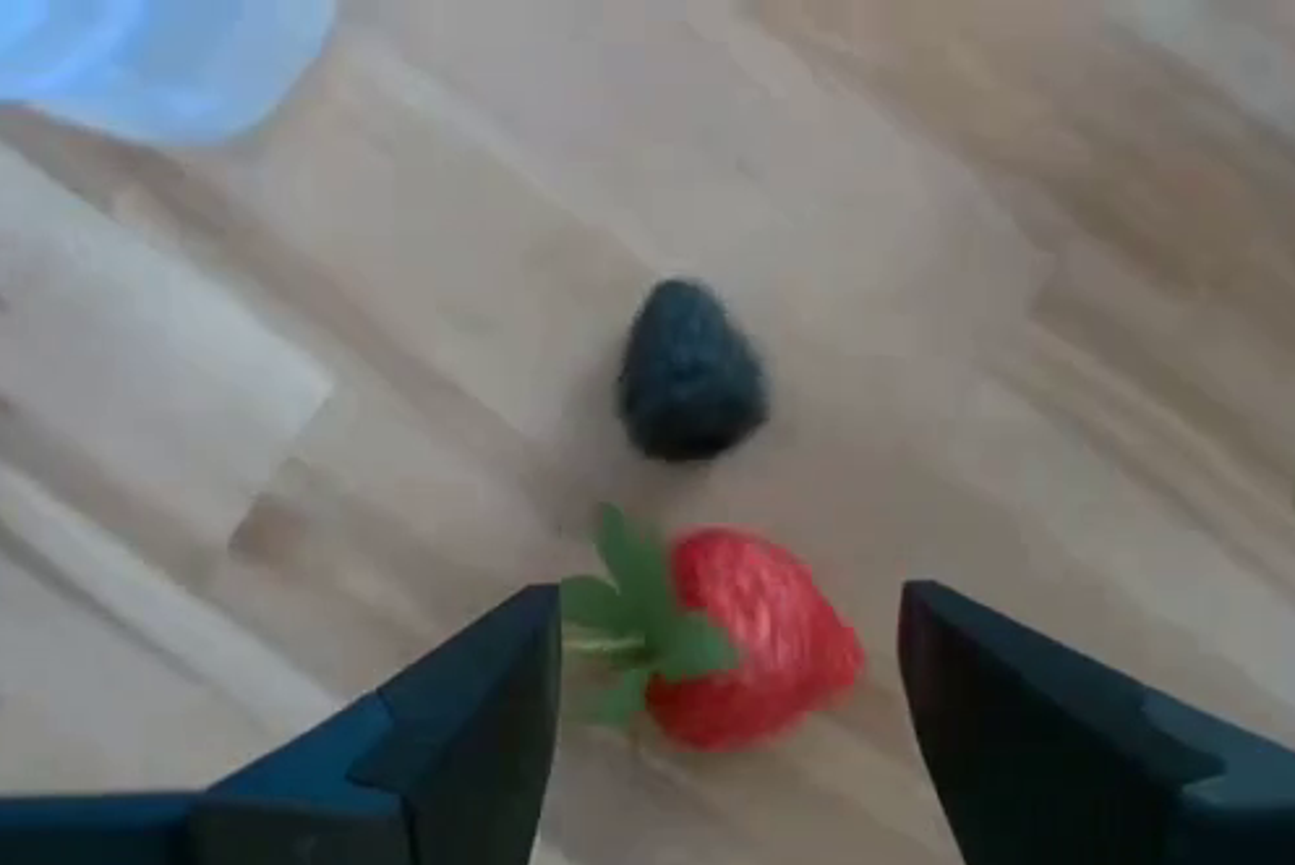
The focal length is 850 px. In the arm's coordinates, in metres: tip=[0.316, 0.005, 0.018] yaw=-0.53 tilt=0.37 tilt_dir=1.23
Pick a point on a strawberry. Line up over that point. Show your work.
Strawberry: pixel (716, 631)
Spot straight below the gripper: (741, 598)
Gap right in the picture ~ -0.004 m
Gap up in the picture ~ -0.005 m
Picture right, in the arm's axes = (cos(yaw), sin(yaw)) = (cos(-0.53), sin(-0.53)) = (0.863, -0.506)
Picture up, in the arm's axes = (-sin(yaw), cos(yaw)) = (0.506, 0.863)
Move = gap right * picture right + gap up * picture up = -0.004 * (0.863, -0.506) + (-0.005) * (0.506, 0.863) = (-0.006, -0.002) m
Target = tip + move = (0.316, 0.005) + (-0.006, -0.002) = (0.310, 0.003) m
Length of the move = sqrt((-0.006)**2 + (-0.002)**2) = 0.006 m
Lined up already (within 0.02 m)? 0.006 < 0.02, so yes
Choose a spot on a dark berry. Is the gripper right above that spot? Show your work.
Dark berry: pixel (693, 380)
Spot straight below the gripper: (741, 598)
Gap right in the picture ~ -0.007 m
Gap up in the picture ~ 0.032 m
Picture right, in the arm's axes = (cos(yaw), sin(yaw)) = (cos(-0.53), sin(-0.53)) = (0.863, -0.506)
Picture up, in the arm's axes = (-sin(yaw), cos(yaw)) = (0.506, 0.863)
Move = gap right * picture right + gap up * picture up = -0.007 * (0.863, -0.506) + 0.032 * (0.506, 0.863) = (0.010, 0.031) m
Target = tip + move = (0.316, 0.005) + (0.010, 0.031) = (0.326, 0.036) m
Length of the move = sqrt(0.010**2 + 0.031**2) = 0.033 m
Lined up (within 0.02 m)? 0.033 >= 0.02, so no
